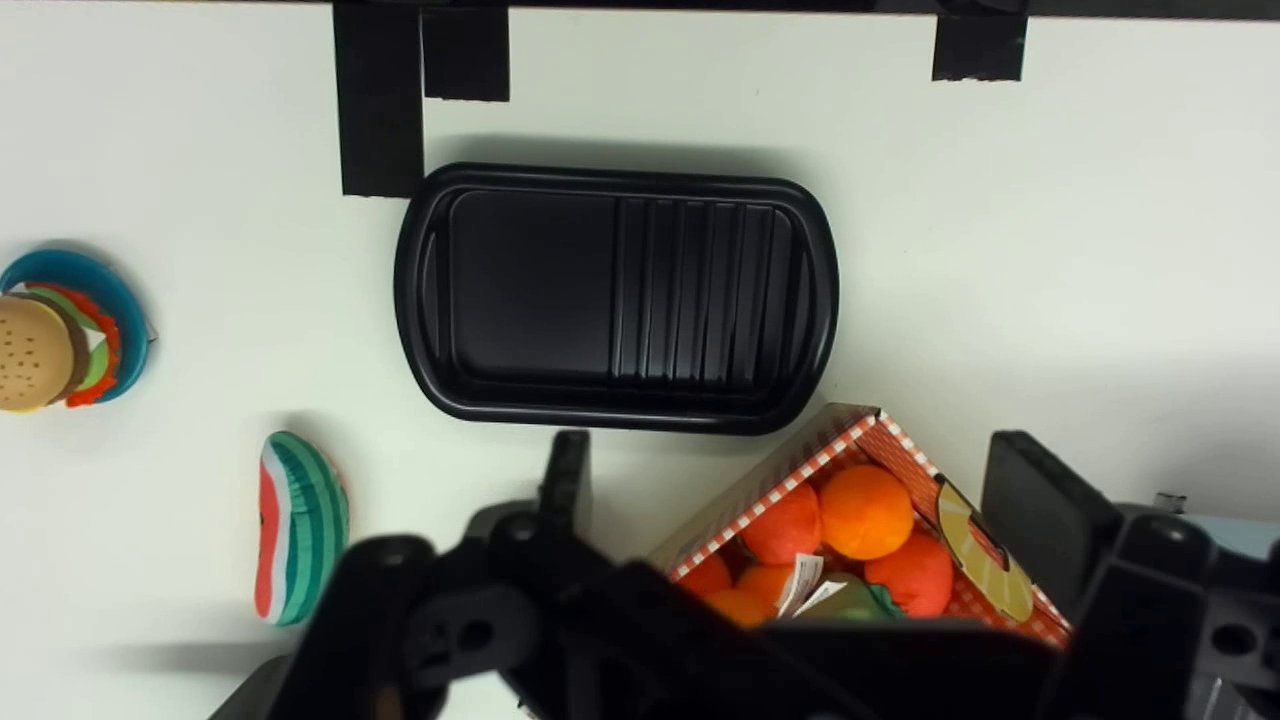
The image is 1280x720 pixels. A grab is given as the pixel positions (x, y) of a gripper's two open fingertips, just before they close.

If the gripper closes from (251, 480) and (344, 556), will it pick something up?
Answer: Yes

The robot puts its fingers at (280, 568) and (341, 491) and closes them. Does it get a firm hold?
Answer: No

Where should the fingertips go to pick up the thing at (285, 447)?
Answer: [[255, 513], [364, 547]]

